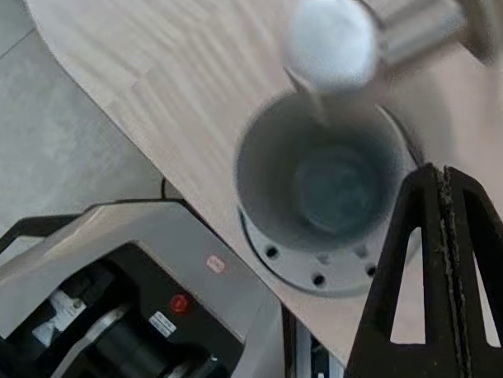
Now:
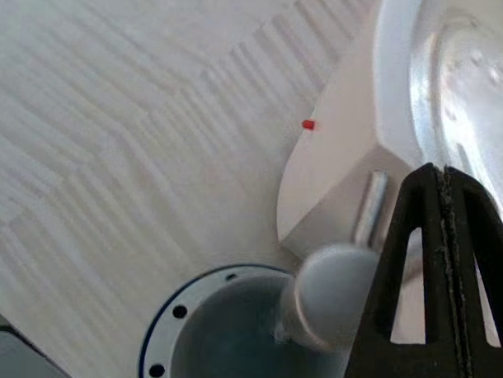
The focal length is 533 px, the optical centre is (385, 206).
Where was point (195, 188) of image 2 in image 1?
hidden
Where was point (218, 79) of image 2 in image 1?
out of view
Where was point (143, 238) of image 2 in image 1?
[253, 92]
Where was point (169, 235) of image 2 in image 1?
[275, 90]
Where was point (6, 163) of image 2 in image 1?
[141, 22]
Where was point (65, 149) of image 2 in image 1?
[188, 9]
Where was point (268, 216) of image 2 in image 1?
hidden
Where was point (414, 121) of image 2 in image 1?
out of view
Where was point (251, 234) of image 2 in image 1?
hidden
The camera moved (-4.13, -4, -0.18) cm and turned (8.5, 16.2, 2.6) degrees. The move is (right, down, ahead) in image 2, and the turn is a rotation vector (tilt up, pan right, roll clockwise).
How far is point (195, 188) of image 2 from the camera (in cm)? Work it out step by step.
Same point in image 1: hidden, so can't triangulate
Depth by eye: about 35.2 cm
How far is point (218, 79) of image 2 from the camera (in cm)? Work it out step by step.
Same point in image 1: out of view, so can't triangulate
Depth by eye: about 37.1 cm
